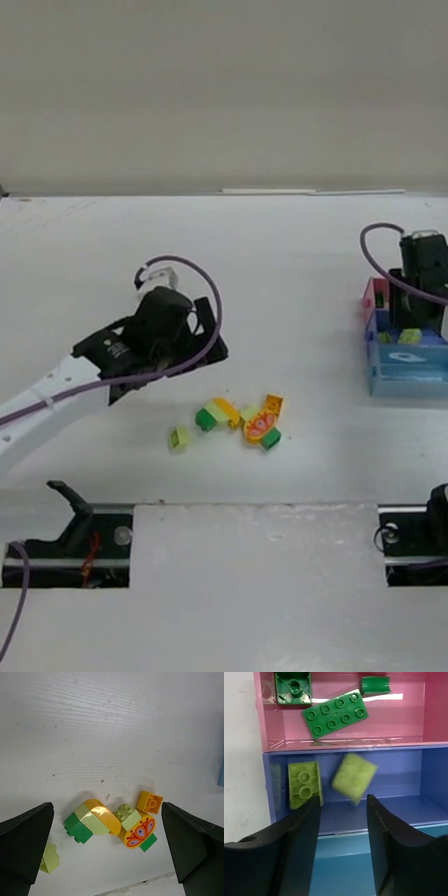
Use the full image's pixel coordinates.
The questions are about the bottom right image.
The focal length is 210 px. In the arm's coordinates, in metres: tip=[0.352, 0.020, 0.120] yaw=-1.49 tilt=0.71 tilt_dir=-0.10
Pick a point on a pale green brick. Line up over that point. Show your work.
Pale green brick: at (304, 784)
Where the gripper would land: (336, 782)
Offset right in the picture ≈ -0.033 m
Offset up in the picture ≈ -0.003 m
Picture right, in the arm's axes = (cos(yaw), sin(yaw)) = (cos(-1.49), sin(-1.49)) = (0.081, -0.997)
Picture up, in the arm's axes = (-sin(yaw), cos(yaw)) = (0.997, 0.081)
Move = offset right × picture right + offset up × picture up = -0.033 × (0.081, -0.997) + (-0.003) × (0.997, 0.081) = (-0.006, 0.033) m
Goal = tip + move = (0.352, 0.020) + (-0.006, 0.033) = (0.346, 0.053) m
Distance to move = √((-0.006)² + 0.033²) = 0.034 m
Already lined up (within 0.02 m)? 0.034 ≥ 0.02, so no
